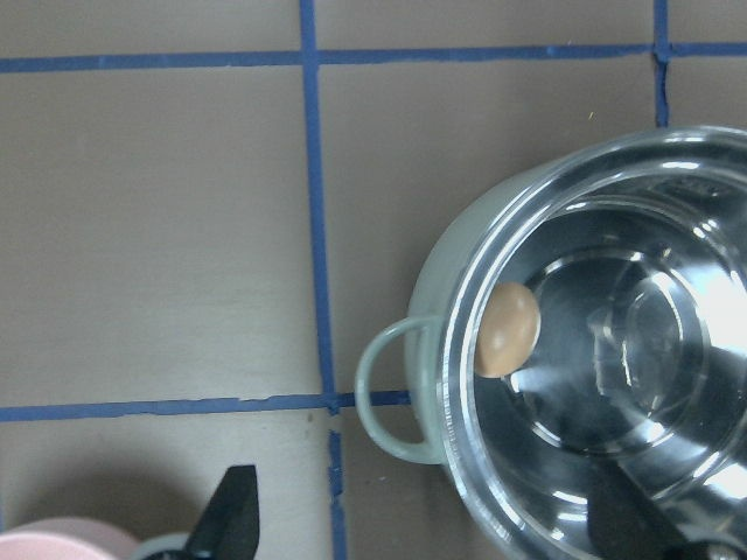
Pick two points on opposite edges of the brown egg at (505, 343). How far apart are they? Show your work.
True span ~ 5.4 cm
Opposite edges: (496, 377), (521, 285)
Apparent span = sqrt((521 - 496)**2 + (377 - 285)**2) = 95 px
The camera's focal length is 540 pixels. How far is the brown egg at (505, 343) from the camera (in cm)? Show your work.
Depth = focal length * true span / apparent span = 540 * 5.4 / 95 = 30.7 cm
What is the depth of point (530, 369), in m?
0.338
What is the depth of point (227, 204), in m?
0.370
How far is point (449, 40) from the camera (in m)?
0.371
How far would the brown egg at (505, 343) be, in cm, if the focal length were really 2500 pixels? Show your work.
Depth = focal length * true span / apparent span = 2500 * 5.4 / 95 = 142.1 cm
